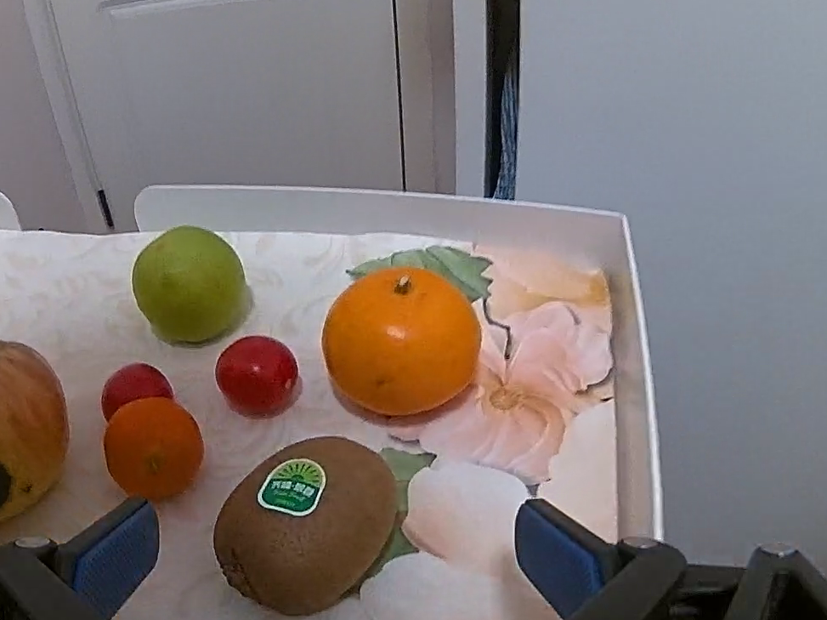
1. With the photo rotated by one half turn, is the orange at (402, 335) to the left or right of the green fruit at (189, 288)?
Left.
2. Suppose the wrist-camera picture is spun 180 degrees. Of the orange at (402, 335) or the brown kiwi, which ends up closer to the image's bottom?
The orange.
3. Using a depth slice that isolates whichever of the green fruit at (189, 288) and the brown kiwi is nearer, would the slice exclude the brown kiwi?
No.
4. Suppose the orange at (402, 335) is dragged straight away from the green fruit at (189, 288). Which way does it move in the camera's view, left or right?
Right.
